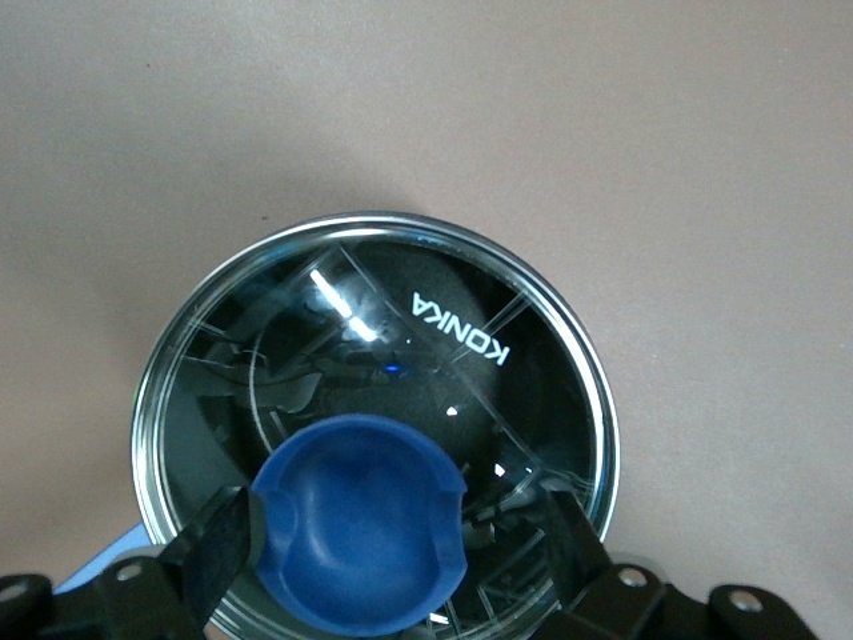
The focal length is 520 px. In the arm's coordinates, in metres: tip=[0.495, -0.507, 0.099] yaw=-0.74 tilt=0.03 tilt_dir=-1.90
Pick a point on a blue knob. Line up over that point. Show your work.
Blue knob: pixel (357, 522)
Going straight down, the gripper lands at: (398, 521)
Gap right in the picture ≈ -0.012 m
Gap up in the picture ≈ 0.007 m
Picture right, in the arm's axes = (cos(yaw), sin(yaw)) = (cos(-0.74), sin(-0.74)) = (0.738, -0.674)
Picture up, in the arm's axes = (-sin(yaw), cos(yaw)) = (0.674, 0.738)
Move = gap right × picture right + gap up × picture up = -0.012 × (0.738, -0.674) + 0.007 × (0.674, 0.738) = (-0.004, 0.013) m
Goal = tip + move = (0.495, -0.507) + (-0.004, 0.013) = (0.491, -0.494) m
Distance to move = √((-0.004)² + 0.013²) = 0.014 m
Lined up before moving (within 0.02 m)? 0.014 < 0.02, so yes
